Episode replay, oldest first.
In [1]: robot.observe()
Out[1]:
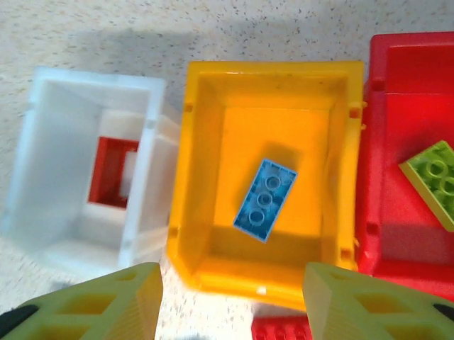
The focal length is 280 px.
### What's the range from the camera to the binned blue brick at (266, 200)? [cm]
Roughly 23.5 centimetres from the viewpoint.

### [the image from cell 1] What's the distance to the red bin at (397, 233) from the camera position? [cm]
About 23.1 centimetres.

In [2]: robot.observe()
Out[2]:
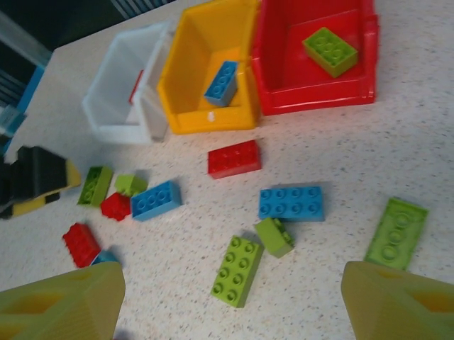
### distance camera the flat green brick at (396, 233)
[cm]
It's about 23.9 centimetres away.

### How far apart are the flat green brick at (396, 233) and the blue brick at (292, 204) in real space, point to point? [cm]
I get 9.3 centimetres.

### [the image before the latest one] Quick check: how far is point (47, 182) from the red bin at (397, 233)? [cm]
The distance is about 30.9 centimetres.

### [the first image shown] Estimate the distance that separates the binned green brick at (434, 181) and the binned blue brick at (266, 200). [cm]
It's about 12.9 centimetres.

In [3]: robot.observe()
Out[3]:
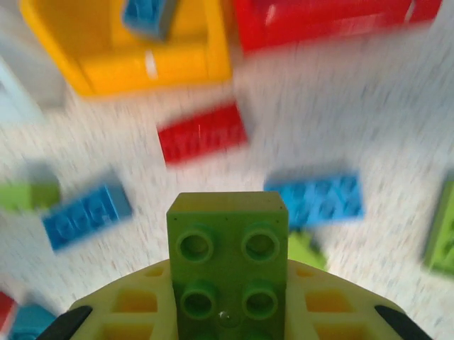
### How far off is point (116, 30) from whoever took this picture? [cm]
It's about 23.8 centimetres away.

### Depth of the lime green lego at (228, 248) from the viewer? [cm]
That's 7.0 centimetres.

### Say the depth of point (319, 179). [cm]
Estimated at 18.6 centimetres.

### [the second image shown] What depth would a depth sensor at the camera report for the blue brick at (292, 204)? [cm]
About 27.7 centimetres.

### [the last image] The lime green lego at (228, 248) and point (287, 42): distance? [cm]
The distance is about 15.9 centimetres.

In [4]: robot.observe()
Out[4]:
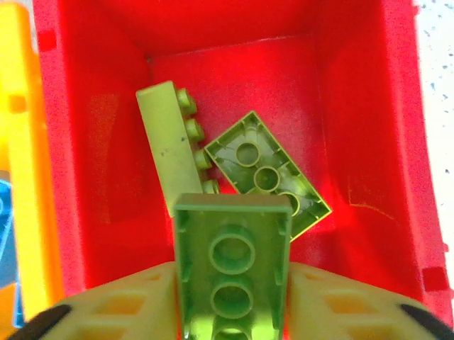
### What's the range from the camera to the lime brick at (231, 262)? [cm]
The depth is 7.9 centimetres.

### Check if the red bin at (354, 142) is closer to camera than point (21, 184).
No

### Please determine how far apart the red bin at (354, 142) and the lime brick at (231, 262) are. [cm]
7.5 centimetres

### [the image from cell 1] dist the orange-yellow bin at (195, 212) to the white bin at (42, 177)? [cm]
Roughly 14.3 centimetres in a straight line.

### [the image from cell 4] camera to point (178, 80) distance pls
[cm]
Approximately 16.4 centimetres.

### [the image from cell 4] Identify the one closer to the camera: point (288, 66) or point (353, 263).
It's point (353, 263).

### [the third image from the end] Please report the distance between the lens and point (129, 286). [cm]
Roughly 34.3 centimetres.

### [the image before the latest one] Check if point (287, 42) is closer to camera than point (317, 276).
No

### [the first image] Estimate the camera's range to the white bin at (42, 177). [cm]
It's roughly 24.2 centimetres from the lens.

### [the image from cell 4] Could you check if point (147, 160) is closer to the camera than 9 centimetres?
No

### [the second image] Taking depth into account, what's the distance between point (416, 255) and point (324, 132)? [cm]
Just about 15.1 centimetres.

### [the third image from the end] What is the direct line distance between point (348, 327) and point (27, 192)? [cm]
~35.0 centimetres

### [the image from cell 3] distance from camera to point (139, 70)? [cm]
Somewhere near 19.2 centimetres.

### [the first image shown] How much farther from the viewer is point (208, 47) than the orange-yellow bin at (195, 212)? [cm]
Looks like 6.7 centimetres.

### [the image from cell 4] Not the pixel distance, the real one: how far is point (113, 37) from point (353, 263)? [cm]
Estimated: 15.4 centimetres.

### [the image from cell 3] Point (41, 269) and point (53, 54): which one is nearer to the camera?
The nearer one is point (53, 54).

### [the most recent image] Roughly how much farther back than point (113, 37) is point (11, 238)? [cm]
Depth difference is 3.0 centimetres.

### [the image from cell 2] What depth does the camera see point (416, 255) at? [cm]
Close to 23.4 centimetres.

